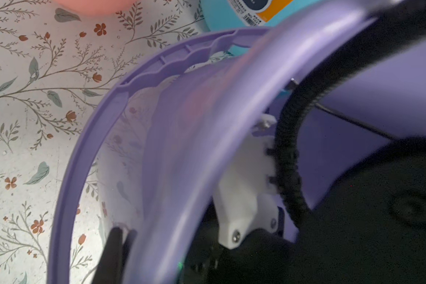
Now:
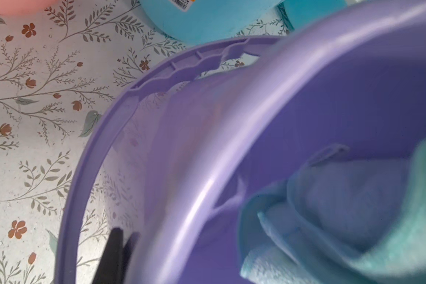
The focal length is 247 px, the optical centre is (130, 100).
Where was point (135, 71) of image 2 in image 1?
hidden
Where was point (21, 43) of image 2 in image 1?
[92, 40]
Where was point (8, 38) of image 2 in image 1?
[82, 34]
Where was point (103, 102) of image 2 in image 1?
hidden
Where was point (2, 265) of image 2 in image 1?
hidden
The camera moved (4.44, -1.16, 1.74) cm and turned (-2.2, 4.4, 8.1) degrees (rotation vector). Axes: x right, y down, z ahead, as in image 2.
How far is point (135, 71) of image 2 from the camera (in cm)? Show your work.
In image 1: hidden, so can't triangulate
Depth by eye ~ 30.5 cm
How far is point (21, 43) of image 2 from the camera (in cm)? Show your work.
In image 1: (92, 40)
Lens distortion: small
Corrected for the turn = (92, 40) rotated by (2.2, -4.4, -8.1) degrees = (63, 36)
Disparity in x = 63 - 21 = 42 px
Pixels from centre = 63 - 130 = -67 px
Depth = (focal length * move right - pixels from centre * move ahead) / disparity = (247 * 4.44 - (-67) * 1.74) / 42 = (1096.68 - (-116.58)) / 42 = 1213.26 / 42 = 28.9 cm
